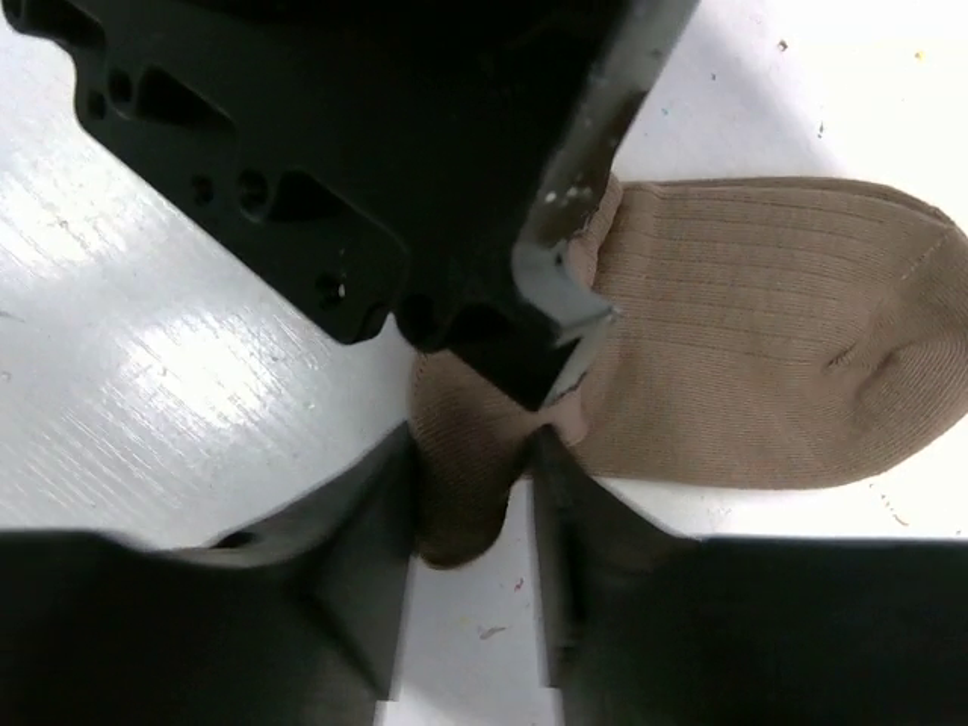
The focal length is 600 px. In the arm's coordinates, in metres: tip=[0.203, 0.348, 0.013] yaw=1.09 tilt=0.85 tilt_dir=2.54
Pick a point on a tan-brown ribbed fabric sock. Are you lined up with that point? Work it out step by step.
Tan-brown ribbed fabric sock: pixel (784, 351)
Spot straight below the gripper: (475, 433)
Gap right in the picture: about 0.083 m
Gap up in the picture: about 0.020 m
Picture right, in the arm's axes = (cos(yaw), sin(yaw)) = (cos(1.09), sin(1.09)) = (0.462, 0.887)
Picture up, in the arm's axes = (-sin(yaw), cos(yaw)) = (-0.887, 0.462)
Move = gap right * picture right + gap up * picture up = 0.083 * (0.462, 0.887) + 0.020 * (-0.887, 0.462) = (0.021, 0.083) m
New position = tip + move = (0.203, 0.348) + (0.021, 0.083) = (0.224, 0.431) m
Length of the move = sqrt(0.021^2 + 0.083^2) = 0.086 m
Lined up (within 0.02 m)? 0.086 >= 0.02, so no
